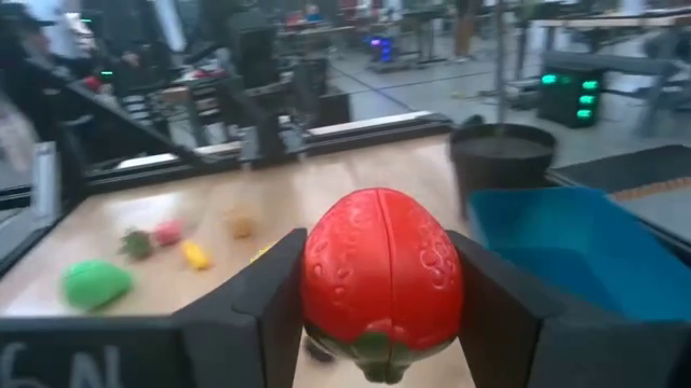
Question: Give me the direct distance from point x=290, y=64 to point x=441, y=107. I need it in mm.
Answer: 3470 mm

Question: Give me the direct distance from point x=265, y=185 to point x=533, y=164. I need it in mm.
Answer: 415 mm

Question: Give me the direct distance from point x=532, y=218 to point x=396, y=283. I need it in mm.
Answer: 349 mm

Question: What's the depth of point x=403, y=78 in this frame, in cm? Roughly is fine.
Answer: 479 cm

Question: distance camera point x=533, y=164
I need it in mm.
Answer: 355 mm

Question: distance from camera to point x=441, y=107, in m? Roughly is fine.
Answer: 3.68 m

